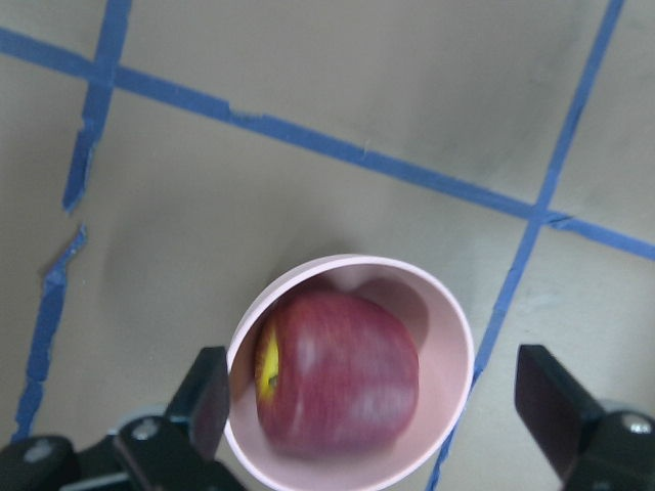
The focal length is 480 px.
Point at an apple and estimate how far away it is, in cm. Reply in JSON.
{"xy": [338, 360], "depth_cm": 21.5}
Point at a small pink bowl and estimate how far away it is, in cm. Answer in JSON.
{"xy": [394, 283], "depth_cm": 24.3}
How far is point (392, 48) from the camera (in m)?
0.241
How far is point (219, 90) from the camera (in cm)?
22.3
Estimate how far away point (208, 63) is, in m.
0.219
